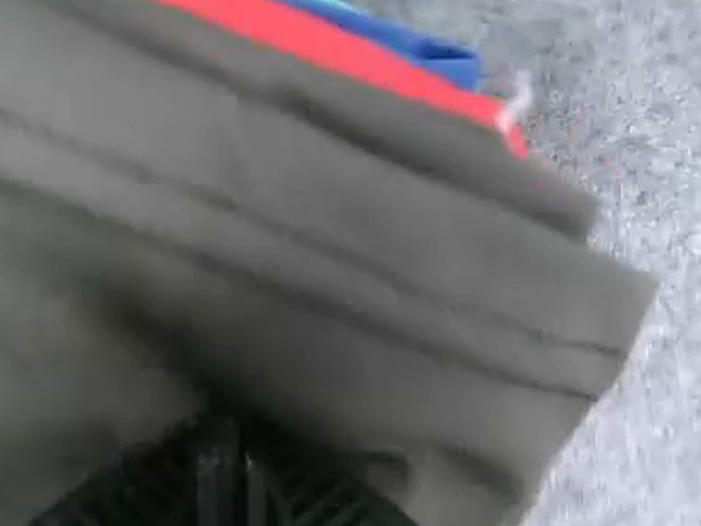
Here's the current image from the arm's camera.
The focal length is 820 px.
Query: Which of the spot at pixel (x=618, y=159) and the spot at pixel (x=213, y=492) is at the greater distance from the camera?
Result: spot at pixel (x=618, y=159)
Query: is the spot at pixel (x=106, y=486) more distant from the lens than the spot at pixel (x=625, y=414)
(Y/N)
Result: N.
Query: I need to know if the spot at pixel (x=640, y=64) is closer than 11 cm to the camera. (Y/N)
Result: N.
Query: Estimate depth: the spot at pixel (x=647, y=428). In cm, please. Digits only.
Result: 20.3
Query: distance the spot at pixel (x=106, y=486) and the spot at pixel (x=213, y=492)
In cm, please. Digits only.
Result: 1.8
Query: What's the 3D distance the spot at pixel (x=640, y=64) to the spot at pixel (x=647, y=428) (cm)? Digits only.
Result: 8.6
